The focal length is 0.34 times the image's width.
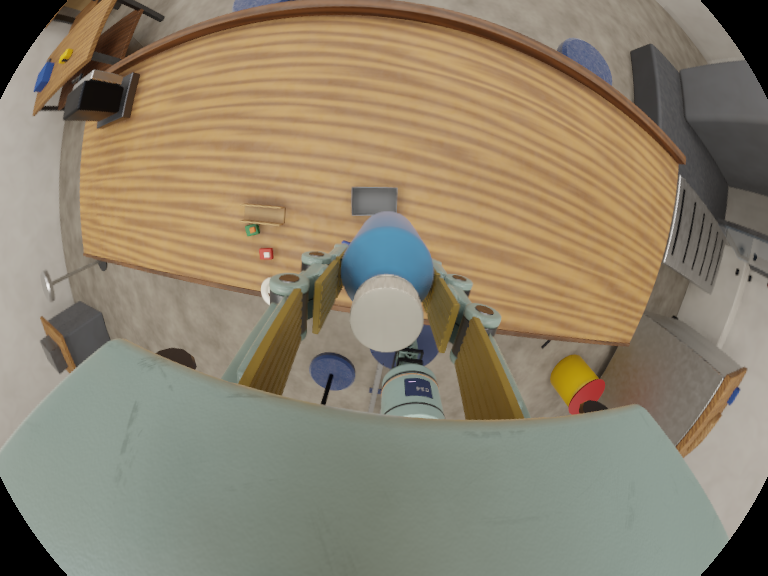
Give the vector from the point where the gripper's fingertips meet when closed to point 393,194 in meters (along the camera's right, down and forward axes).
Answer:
(0.029, -0.284, 0.568)

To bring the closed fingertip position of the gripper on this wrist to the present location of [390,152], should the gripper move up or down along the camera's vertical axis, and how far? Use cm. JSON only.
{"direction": "up", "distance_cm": 41.1}

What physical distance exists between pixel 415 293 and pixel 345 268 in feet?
0.211

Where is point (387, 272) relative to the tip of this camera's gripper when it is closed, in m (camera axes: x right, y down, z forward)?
(0.001, -0.001, -0.063)

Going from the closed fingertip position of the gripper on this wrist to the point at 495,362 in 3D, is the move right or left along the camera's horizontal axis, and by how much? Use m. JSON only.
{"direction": "right", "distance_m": 0.041}

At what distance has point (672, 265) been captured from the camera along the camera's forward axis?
3.833ft

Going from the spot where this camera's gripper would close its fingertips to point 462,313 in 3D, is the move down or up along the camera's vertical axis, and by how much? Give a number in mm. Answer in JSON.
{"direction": "down", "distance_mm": 22}

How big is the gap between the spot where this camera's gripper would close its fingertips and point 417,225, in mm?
645

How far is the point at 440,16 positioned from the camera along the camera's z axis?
1.572 feet

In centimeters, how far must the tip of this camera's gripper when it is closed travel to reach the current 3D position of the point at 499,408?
14.1

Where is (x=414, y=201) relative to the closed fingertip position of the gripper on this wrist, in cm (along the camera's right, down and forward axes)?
(9.5, -26.5, 57.8)

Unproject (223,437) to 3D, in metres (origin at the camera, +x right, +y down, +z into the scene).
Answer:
(-0.018, 0.017, 0.022)

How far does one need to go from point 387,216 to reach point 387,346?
0.470 feet

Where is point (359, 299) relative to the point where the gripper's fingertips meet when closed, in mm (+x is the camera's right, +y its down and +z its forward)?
(-12, 12, -89)

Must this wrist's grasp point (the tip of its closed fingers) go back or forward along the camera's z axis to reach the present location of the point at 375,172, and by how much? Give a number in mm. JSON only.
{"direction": "forward", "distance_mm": 547}

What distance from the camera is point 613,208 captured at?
736mm

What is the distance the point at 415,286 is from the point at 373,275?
26 mm

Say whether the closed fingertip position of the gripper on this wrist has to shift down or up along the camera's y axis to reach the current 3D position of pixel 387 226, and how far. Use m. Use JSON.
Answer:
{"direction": "up", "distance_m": 0.034}

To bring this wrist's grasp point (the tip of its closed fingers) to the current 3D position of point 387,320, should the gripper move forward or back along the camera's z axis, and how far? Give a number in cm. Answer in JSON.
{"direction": "back", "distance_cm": 8.5}

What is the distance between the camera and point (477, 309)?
0.128 m
